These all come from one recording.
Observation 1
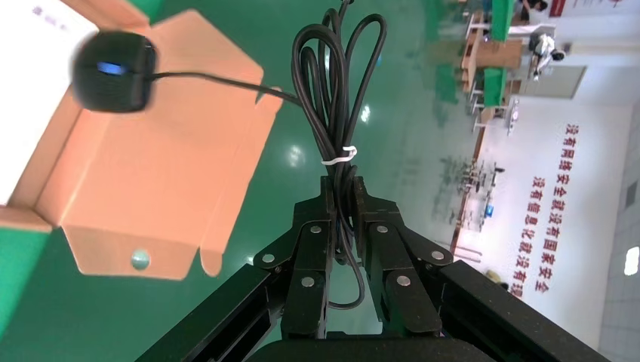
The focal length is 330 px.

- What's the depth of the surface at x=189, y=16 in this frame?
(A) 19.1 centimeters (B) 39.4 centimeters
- (B)
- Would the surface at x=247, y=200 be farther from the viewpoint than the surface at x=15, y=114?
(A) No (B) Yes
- (B)
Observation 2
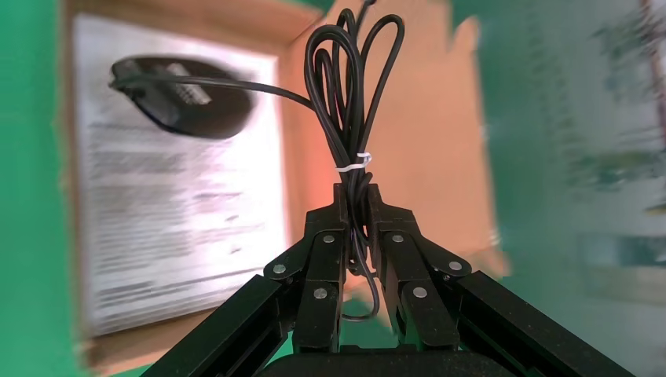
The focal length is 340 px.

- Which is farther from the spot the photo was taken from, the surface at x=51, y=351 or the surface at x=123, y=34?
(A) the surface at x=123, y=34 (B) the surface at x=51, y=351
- (A)
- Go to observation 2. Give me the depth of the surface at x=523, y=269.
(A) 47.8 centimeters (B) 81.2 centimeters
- (A)
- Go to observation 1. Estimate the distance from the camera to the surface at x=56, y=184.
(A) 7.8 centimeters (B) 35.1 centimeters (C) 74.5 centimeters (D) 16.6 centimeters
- (B)
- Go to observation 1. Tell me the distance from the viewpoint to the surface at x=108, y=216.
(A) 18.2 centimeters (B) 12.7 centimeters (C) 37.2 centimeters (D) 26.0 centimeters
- (C)
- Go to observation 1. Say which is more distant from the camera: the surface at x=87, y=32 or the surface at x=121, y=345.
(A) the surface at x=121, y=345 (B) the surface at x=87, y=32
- (A)
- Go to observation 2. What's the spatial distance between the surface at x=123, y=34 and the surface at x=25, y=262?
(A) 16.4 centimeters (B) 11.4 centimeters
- (A)
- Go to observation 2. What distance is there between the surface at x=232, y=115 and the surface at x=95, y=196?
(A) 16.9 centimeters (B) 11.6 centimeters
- (B)
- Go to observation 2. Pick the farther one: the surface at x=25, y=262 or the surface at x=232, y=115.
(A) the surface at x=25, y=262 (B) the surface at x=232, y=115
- (B)
